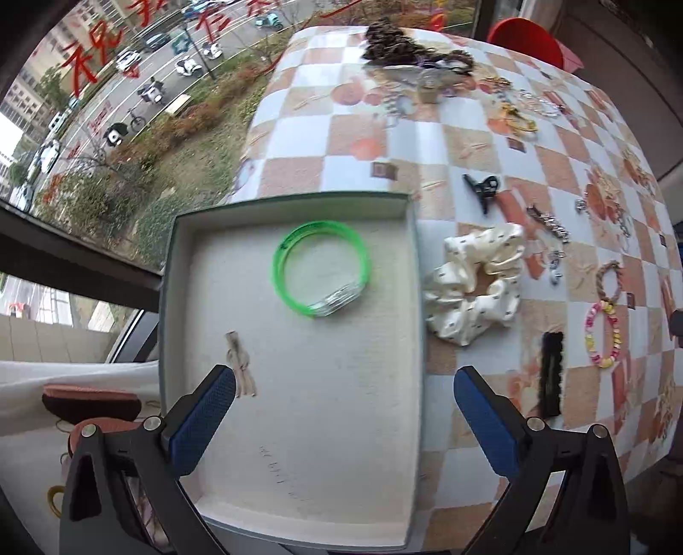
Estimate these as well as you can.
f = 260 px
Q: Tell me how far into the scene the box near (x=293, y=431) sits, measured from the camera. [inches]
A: The box near (x=293, y=431) sits about 7.6 inches away.
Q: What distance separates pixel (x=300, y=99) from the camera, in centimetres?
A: Around 26.4 centimetres.
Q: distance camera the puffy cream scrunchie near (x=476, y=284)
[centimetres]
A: Maybe 19.4 centimetres.
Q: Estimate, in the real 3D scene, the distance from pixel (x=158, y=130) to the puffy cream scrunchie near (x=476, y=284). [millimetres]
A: About 2276 millimetres apart.
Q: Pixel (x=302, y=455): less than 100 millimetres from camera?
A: No.
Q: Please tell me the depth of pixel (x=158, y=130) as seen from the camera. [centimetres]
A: The camera is 135.2 centimetres from pixel (x=158, y=130).
